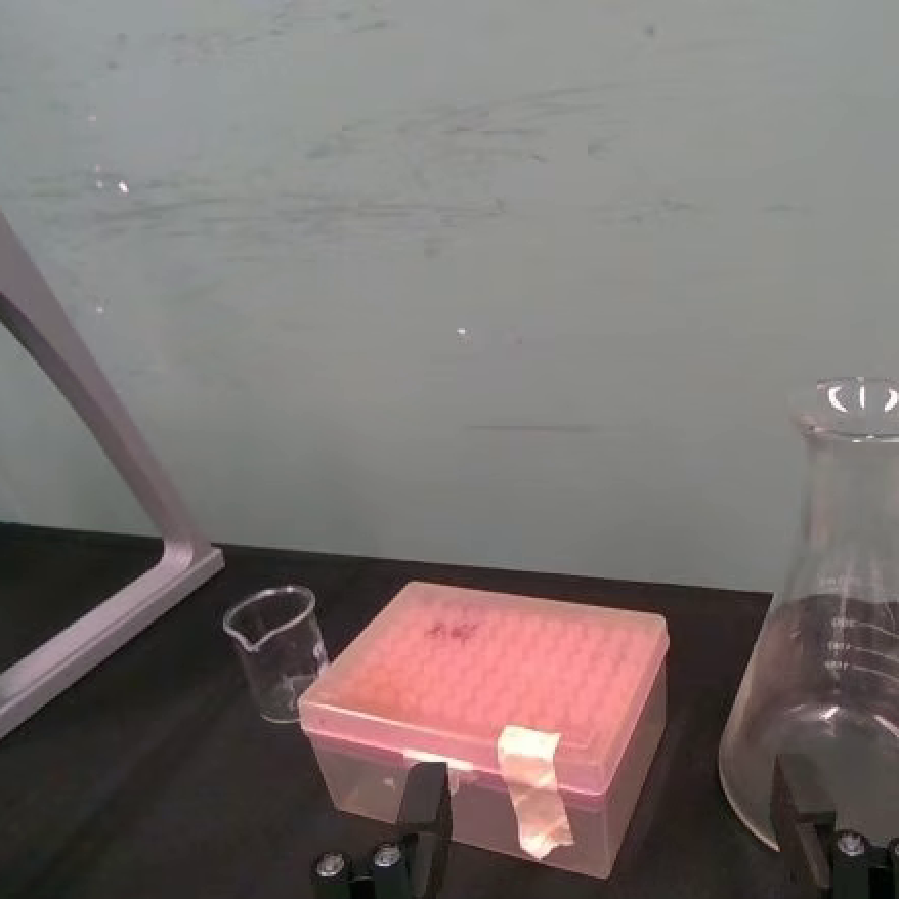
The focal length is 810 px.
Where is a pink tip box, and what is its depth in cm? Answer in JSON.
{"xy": [535, 695], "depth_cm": 27.9}
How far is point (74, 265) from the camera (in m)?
0.777
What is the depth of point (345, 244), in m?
0.676
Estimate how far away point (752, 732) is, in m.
0.285
